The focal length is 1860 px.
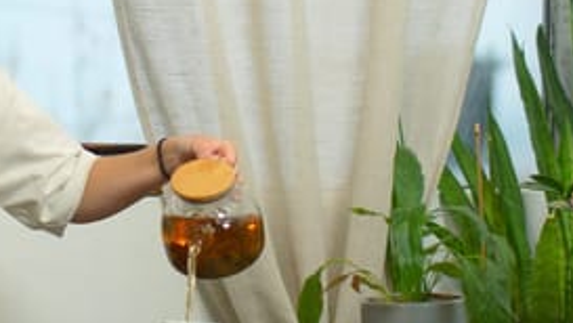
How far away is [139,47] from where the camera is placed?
10.9ft

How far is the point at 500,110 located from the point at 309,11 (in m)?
0.64

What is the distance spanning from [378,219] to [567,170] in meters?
0.38

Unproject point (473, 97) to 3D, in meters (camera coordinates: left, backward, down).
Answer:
(-0.39, -3.88, -0.13)

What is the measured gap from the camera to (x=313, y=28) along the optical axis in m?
3.44

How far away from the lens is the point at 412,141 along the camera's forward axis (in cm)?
354

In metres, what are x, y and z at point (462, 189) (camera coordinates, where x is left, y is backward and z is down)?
(-0.34, -3.62, 0.05)

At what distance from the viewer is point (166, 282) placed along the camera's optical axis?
3.44 m

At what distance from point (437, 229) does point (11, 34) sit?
0.86 meters

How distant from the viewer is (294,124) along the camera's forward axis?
11.2ft

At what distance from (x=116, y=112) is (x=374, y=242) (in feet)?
1.77

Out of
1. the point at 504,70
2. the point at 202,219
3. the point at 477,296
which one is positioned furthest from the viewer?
the point at 504,70

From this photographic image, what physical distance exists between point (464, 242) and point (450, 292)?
285mm

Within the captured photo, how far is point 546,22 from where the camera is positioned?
155 inches

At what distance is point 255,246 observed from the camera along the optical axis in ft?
9.10

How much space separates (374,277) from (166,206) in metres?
0.75

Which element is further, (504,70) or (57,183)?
(504,70)

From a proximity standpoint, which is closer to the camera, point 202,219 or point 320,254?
point 202,219

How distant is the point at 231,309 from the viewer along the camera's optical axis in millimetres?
3396

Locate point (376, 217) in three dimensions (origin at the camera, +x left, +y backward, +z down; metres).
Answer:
(-0.17, -3.46, 0.10)

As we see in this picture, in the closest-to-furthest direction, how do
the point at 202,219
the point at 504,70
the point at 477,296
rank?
the point at 202,219 → the point at 477,296 → the point at 504,70

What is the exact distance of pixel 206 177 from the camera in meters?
2.72
